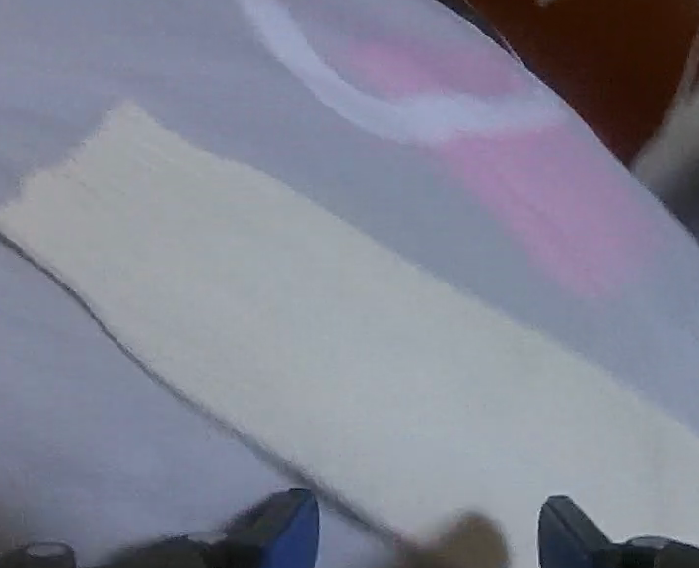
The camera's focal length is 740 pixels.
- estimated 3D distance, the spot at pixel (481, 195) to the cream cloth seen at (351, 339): 4.2 inches
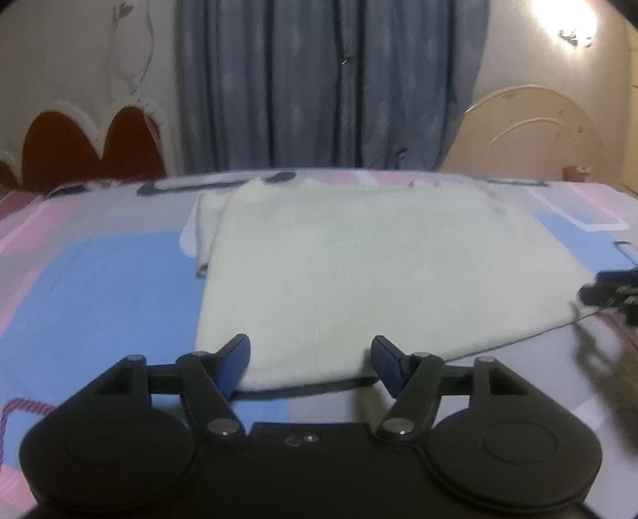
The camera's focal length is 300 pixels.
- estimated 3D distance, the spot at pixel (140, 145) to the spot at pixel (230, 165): 17.9 inches
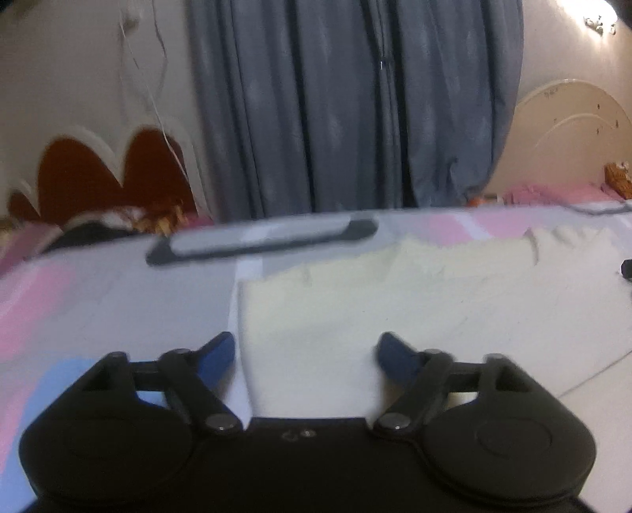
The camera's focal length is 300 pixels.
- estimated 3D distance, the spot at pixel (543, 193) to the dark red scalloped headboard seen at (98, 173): 85.1 inches
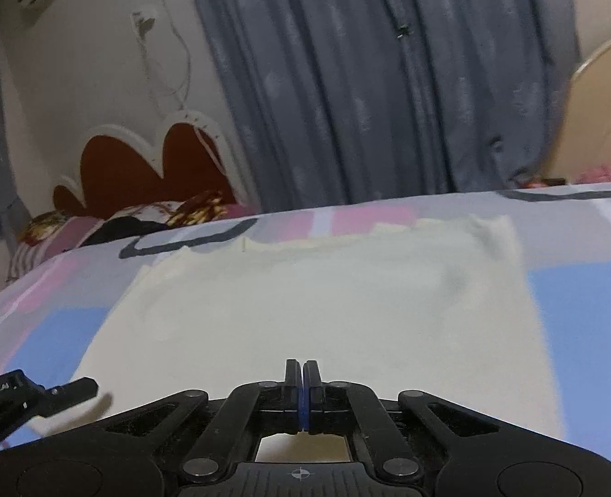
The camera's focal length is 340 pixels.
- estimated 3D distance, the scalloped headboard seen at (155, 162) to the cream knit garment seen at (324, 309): 58.7 inches
